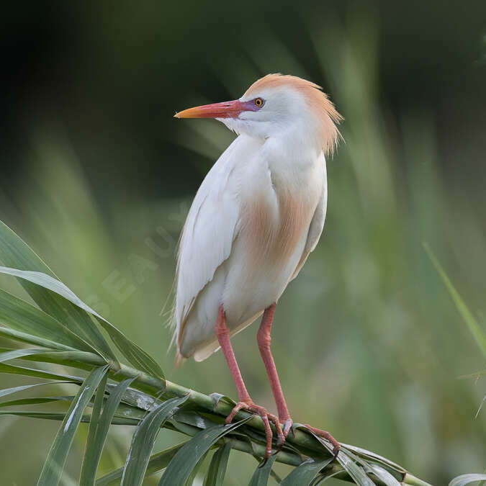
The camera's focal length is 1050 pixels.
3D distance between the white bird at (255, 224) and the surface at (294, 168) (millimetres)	64
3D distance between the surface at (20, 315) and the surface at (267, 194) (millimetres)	333
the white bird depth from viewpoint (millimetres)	926
